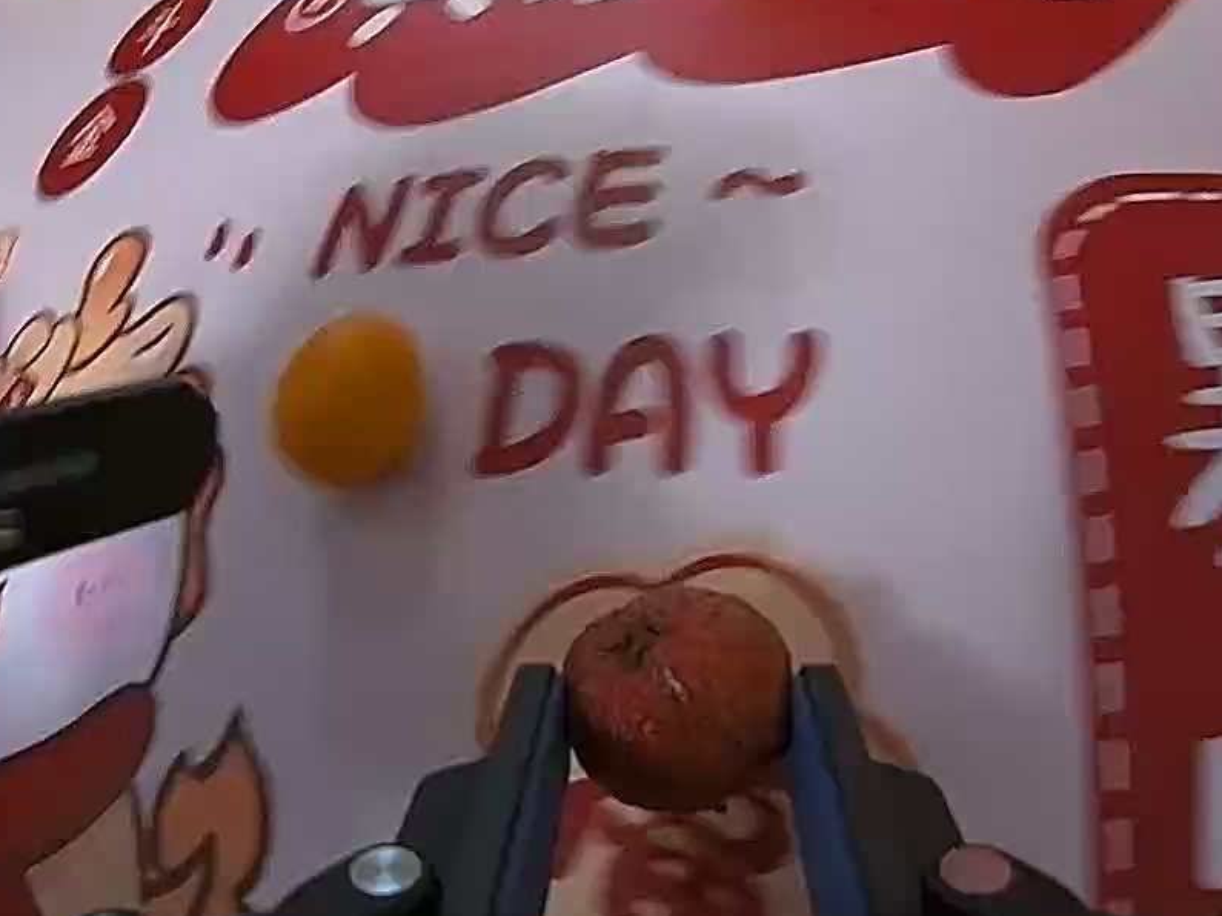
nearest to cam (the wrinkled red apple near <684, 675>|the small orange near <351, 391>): the wrinkled red apple
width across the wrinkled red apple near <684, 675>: 27 mm
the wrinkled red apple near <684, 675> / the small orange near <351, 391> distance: 97 mm
